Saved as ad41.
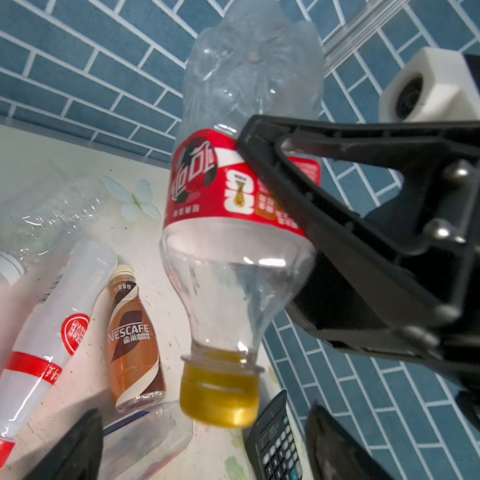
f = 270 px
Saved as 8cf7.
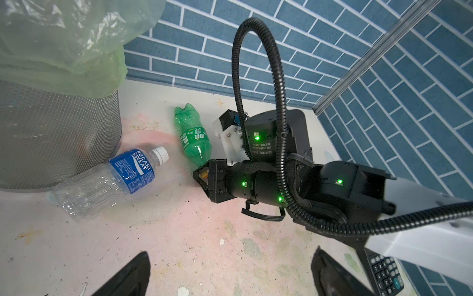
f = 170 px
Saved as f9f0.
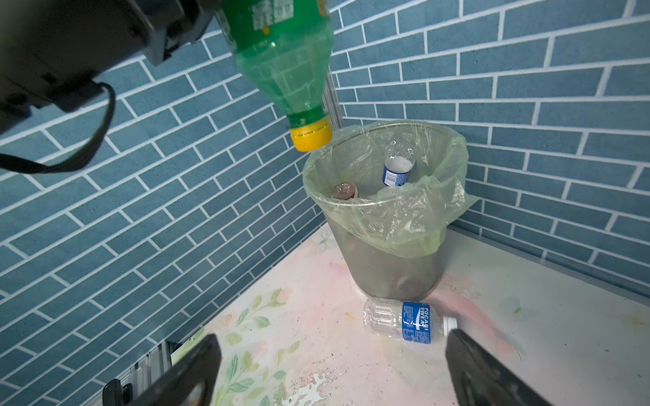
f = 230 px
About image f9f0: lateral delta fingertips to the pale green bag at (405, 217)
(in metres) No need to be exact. right by 0.10
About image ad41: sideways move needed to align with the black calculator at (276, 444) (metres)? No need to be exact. right by 0.12
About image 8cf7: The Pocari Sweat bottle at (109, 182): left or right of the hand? left
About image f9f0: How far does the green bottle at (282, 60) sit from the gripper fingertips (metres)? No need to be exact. 0.14
